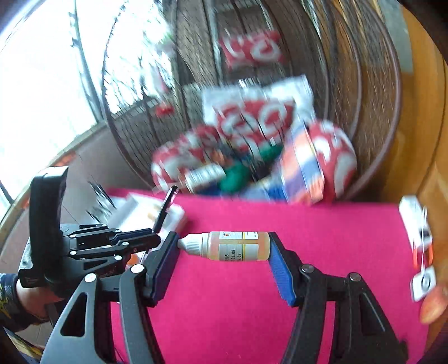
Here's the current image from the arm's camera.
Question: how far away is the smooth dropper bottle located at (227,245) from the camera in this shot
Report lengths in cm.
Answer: 10.2

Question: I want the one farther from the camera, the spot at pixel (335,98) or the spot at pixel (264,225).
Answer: spot at pixel (335,98)

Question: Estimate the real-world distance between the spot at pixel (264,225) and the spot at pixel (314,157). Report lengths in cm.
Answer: 22.2

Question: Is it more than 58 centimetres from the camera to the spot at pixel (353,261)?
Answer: No.

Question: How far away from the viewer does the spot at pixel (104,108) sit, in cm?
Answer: 48.7

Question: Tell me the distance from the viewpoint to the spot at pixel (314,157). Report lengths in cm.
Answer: 40.4

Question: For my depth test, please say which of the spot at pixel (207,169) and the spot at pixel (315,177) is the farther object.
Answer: spot at pixel (207,169)

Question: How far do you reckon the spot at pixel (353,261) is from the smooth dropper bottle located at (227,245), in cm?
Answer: 33.9

